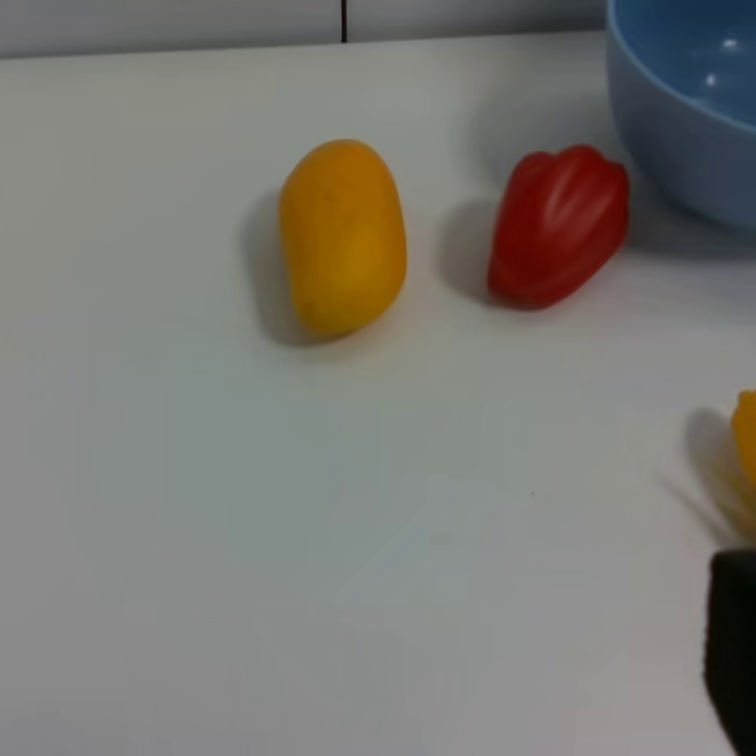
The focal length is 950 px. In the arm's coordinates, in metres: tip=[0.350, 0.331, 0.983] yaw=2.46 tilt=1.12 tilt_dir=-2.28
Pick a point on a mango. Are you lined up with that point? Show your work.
Mango: pixel (339, 205)
Spot straight below the gripper: below the picture
Gap right in the picture ≈ 0.009 m
Gap up in the picture ≈ 0.264 m
Picture right, in the arm's axes = (cos(yaw), sin(yaw)) = (cos(2.46), sin(2.46)) = (-0.777, 0.630)
Picture up, in the arm's axes = (-sin(yaw), cos(yaw)) = (-0.630, -0.777)
Move = gap right * picture right + gap up * picture up = 0.009 * (-0.777, 0.630) + 0.264 * (-0.630, -0.777) = (-0.173, -0.199) m
Goal = tip + move = (0.350, 0.331) + (-0.173, -0.199) = (0.177, 0.132) m
Length of the move = sqrt((-0.173)^2 + (-0.199)^2) = 0.264 m
Lined up (within 0.02 m)? 0.264 >= 0.02, so no
